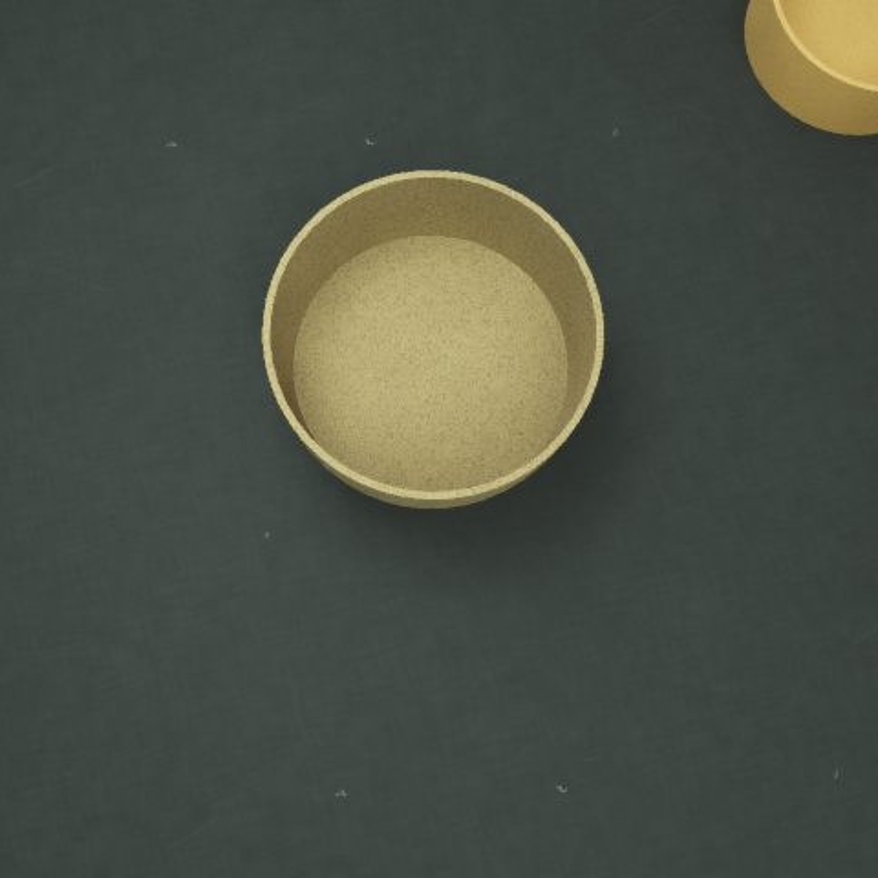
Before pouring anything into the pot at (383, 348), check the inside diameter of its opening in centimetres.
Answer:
14.3 cm.
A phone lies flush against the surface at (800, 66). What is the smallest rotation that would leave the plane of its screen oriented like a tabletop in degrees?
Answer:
90°.
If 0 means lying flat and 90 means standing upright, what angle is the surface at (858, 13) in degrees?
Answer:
0°.
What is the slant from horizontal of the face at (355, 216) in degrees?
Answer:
88°.
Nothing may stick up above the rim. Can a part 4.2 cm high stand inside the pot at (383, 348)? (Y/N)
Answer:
Y.
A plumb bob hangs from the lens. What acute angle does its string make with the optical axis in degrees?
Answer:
11°.
